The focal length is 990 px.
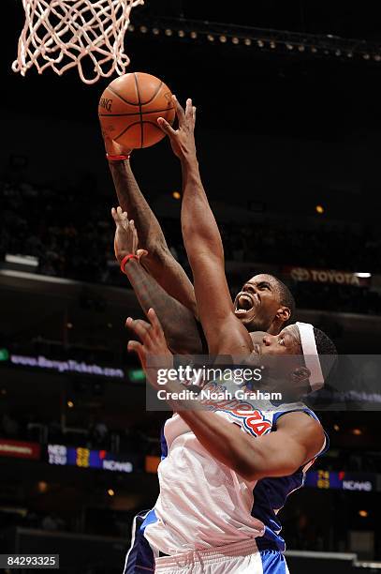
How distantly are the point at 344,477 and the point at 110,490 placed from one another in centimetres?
476

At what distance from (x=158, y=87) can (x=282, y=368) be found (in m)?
1.31

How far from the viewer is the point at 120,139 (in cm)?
404

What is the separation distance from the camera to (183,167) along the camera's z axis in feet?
12.0

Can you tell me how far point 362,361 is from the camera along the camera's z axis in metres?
20.5

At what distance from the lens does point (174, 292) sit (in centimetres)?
393

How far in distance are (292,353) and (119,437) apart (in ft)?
47.0

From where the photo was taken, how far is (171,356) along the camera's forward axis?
3.00 meters

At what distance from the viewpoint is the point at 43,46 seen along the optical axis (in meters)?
5.16

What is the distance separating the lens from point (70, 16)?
17.8 feet

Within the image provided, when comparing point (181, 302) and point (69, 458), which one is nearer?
point (181, 302)

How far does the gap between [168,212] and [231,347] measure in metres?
17.1

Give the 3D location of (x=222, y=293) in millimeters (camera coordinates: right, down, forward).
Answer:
(113, 22, 3521)

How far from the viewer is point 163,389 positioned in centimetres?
303

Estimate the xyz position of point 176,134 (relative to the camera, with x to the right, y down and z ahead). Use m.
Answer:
(-0.05, -0.58, 3.76)

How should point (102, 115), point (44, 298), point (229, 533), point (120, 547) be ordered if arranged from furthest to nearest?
point (44, 298) > point (120, 547) > point (102, 115) > point (229, 533)

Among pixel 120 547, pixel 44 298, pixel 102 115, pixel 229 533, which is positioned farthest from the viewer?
pixel 44 298

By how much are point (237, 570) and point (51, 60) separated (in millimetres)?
3006

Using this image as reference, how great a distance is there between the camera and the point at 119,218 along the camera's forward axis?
370 cm

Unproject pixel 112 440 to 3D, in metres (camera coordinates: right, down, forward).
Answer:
(-1.37, 2.70, 17.53)

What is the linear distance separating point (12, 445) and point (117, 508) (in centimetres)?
484

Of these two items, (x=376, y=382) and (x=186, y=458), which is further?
(x=376, y=382)

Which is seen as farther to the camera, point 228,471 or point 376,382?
point 376,382
